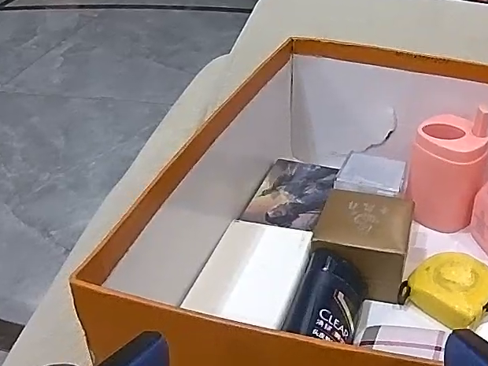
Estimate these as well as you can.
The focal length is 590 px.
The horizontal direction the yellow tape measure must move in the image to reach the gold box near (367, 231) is left.
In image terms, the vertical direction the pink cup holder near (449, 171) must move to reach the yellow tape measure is down.
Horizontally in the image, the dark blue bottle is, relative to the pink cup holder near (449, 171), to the left.
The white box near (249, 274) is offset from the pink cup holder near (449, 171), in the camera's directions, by 129 mm left, 62 mm down and 50 mm back.
